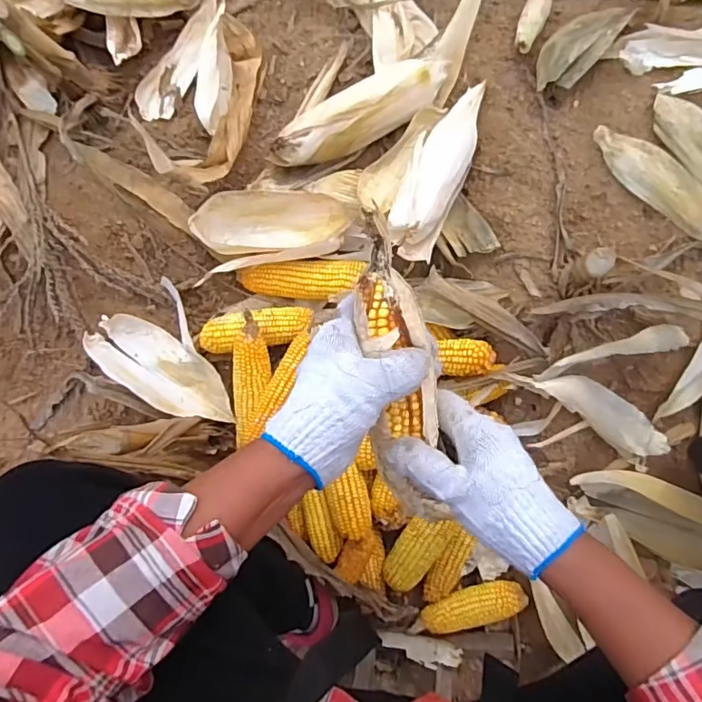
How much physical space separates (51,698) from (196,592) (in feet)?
0.277

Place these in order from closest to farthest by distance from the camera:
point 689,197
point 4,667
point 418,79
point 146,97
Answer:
point 4,667
point 689,197
point 418,79
point 146,97

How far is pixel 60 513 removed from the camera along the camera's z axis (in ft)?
1.437

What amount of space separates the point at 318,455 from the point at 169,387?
45.4 cm

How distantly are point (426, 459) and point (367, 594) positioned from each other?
0.424 meters

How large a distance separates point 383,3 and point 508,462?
2.346ft

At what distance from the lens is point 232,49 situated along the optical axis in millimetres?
781

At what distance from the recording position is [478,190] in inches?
26.82

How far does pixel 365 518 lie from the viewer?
644 millimetres

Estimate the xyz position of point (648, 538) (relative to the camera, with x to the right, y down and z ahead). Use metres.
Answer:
(0.367, 0.231, 0.638)

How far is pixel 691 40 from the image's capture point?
2.065 feet

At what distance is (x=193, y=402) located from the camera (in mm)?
714

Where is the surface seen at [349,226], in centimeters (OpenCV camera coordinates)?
(-0.2, -16.3, 67.7)

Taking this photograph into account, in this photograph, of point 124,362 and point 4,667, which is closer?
point 4,667

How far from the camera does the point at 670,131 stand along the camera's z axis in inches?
24.11

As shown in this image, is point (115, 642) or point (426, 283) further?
point (426, 283)

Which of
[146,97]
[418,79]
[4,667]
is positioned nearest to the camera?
[4,667]

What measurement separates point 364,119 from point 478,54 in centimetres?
20.0

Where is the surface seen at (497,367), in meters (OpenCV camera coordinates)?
(0.182, 0.021, 0.643)

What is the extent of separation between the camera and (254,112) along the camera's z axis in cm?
76.8

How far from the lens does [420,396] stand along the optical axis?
1.177 feet

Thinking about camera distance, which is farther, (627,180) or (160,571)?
(627,180)

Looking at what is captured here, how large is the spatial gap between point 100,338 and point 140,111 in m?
0.332
